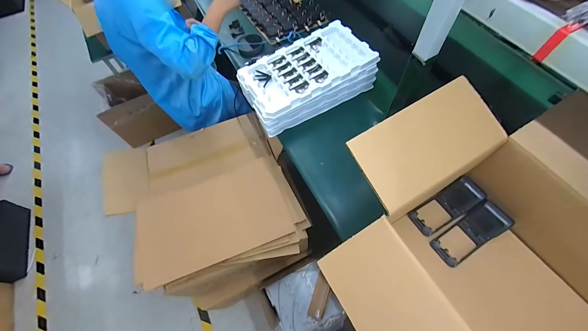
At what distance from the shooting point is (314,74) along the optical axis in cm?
85.8

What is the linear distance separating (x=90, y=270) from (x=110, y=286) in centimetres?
15.8

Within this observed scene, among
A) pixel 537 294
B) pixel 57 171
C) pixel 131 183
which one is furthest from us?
pixel 57 171

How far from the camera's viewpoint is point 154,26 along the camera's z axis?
843mm

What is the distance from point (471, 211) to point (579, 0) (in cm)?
44.4

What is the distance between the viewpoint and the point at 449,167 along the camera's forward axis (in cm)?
51.7

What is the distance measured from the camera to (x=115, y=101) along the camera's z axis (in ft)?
5.256

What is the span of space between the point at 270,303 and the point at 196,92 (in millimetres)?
988

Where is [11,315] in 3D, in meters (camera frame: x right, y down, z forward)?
(-1.458, 0.773, 1.315)

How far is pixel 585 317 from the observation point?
51.1 centimetres

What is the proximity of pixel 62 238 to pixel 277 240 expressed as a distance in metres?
1.469

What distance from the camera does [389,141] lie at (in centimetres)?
50.2

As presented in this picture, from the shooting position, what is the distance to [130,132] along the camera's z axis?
62.53 inches

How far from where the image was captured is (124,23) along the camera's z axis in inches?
34.36

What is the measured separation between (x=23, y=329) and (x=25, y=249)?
17.28 inches

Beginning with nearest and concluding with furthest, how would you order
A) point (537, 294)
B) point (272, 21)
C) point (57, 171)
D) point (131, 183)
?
point (537, 294)
point (131, 183)
point (272, 21)
point (57, 171)

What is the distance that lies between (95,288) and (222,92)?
1.299 meters

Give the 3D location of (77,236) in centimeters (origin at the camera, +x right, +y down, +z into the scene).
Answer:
(-127.1, 41.6, 150.1)

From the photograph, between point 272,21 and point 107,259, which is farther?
point 107,259

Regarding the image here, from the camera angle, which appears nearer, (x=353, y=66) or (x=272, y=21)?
(x=353, y=66)

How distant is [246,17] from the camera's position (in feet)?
3.780

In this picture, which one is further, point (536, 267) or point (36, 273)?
point (36, 273)

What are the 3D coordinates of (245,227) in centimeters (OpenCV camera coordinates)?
(-16.8, 21.8, 89.1)
